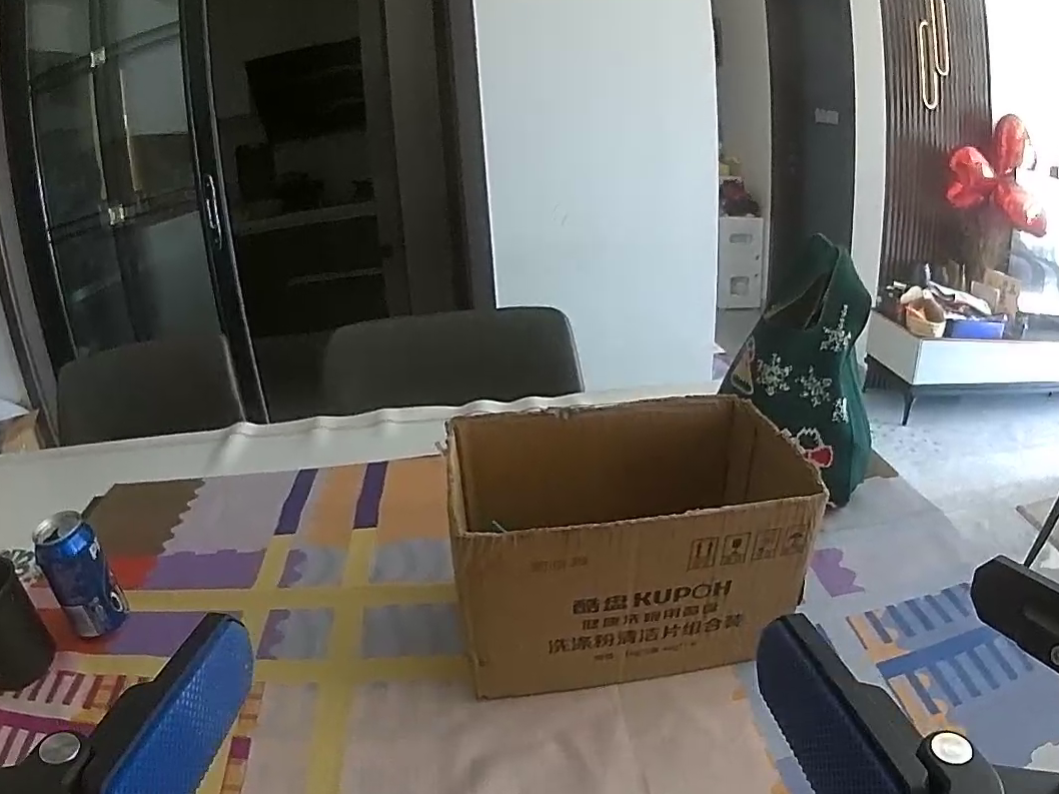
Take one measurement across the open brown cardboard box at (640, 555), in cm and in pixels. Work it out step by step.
Physical size ≈ 20.6 cm
Edge pixels: (627, 402), (651, 679)
Size in the image = √((651 - 627)² + (679 - 402)²) = 278 px
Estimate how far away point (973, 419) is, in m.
2.143
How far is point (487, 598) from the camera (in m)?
0.352
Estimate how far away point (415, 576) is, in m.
0.532
